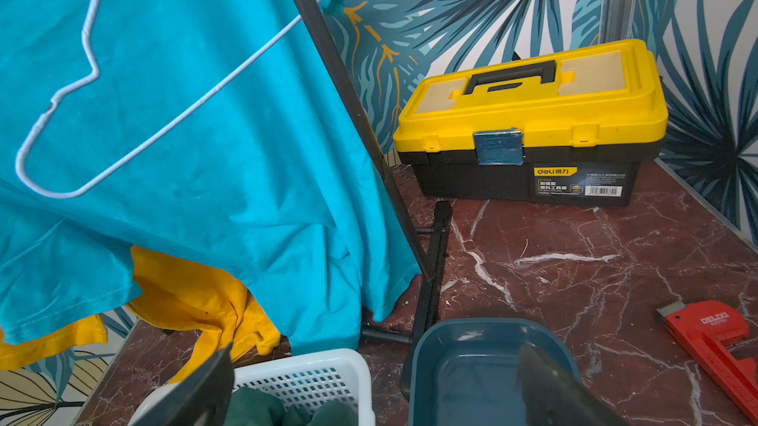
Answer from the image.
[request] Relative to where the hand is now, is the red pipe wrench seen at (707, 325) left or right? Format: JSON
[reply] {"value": "right"}
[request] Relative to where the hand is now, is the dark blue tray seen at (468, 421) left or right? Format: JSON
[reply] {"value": "right"}
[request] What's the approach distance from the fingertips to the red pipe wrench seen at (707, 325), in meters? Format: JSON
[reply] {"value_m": 0.150}
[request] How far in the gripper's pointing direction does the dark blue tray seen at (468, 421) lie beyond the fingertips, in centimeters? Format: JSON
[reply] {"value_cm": 12.7}
